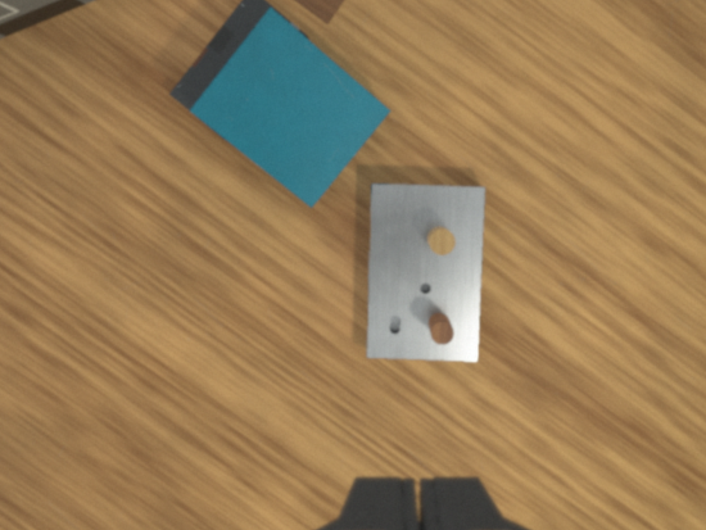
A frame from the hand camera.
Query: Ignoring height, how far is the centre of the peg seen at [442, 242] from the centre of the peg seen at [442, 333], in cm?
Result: 5
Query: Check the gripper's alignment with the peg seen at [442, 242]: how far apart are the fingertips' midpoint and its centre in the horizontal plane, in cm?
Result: 3
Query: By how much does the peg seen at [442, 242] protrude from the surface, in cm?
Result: 2
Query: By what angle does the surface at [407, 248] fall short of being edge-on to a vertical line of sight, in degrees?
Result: 90
